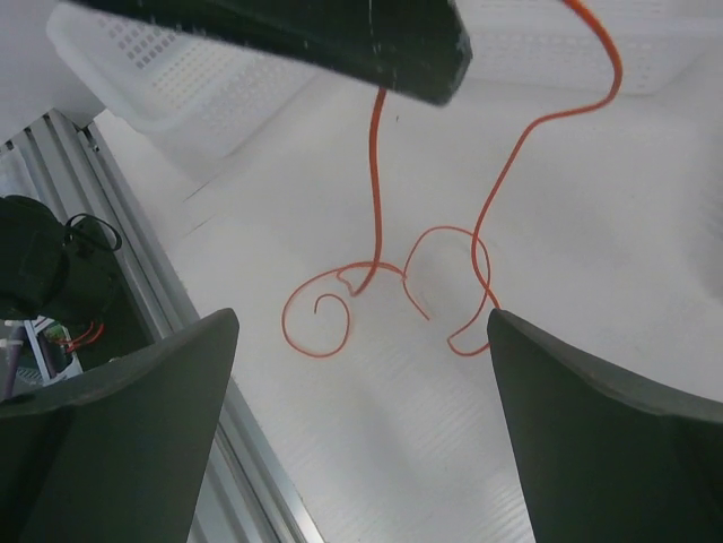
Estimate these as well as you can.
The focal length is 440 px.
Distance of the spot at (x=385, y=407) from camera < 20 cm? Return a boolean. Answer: false
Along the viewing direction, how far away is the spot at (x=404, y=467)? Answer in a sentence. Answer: Seen from the camera, the spot at (x=404, y=467) lies at a depth of 33.2 cm.
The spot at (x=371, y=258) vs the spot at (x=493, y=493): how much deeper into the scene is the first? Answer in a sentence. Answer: Along the optical axis, the spot at (x=371, y=258) is offset behind the spot at (x=493, y=493) by 8.6 cm.
